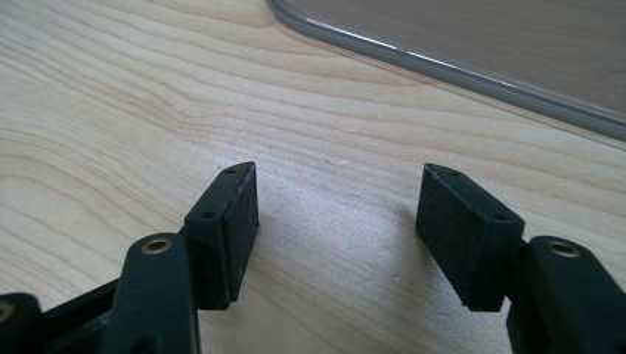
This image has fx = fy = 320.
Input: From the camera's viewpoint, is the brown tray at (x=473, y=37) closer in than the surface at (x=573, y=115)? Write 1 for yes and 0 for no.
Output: 0
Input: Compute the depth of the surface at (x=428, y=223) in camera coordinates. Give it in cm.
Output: About 8.8 cm from the camera.
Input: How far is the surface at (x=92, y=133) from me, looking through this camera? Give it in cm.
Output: Its depth is about 12.5 cm.
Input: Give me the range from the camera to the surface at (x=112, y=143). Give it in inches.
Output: That's 4.8 in.
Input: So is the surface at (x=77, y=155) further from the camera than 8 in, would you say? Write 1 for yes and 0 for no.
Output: 0
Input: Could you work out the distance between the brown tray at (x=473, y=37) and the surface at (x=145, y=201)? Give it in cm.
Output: That's roughly 16.0 cm.
